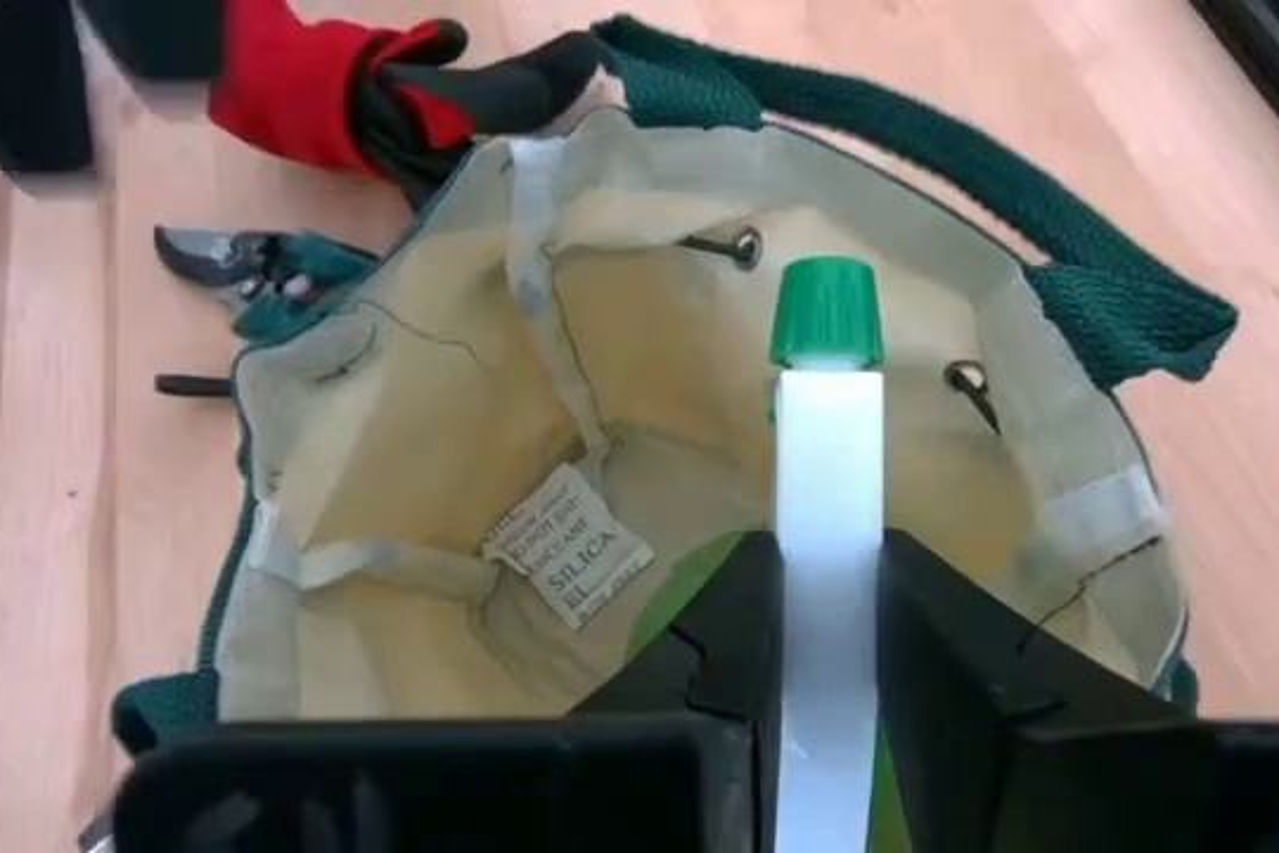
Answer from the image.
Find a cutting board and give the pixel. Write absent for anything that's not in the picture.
absent
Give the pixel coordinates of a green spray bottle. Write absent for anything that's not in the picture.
(x=827, y=451)
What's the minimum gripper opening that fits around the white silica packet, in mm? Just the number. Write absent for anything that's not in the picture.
40
